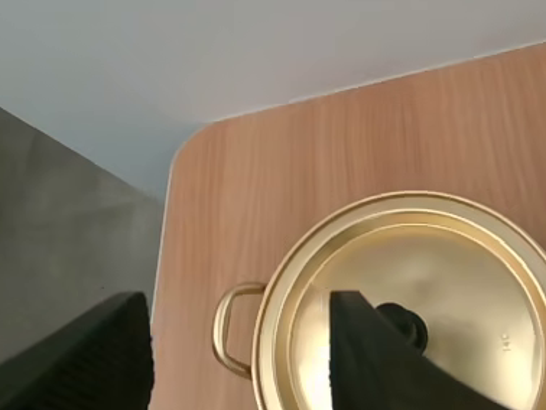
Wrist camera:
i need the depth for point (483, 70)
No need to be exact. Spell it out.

Forty centimetres.

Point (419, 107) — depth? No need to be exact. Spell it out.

Forty-one centimetres.

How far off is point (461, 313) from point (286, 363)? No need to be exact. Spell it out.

Ten centimetres.

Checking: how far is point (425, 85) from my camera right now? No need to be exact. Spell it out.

Forty-two centimetres.

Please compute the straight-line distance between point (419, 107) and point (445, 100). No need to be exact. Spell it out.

Two centimetres.

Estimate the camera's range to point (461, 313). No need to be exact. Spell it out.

Twenty-eight centimetres.

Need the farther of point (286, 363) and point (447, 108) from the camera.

Point (447, 108).

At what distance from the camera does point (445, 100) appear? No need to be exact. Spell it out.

Forty-one centimetres.

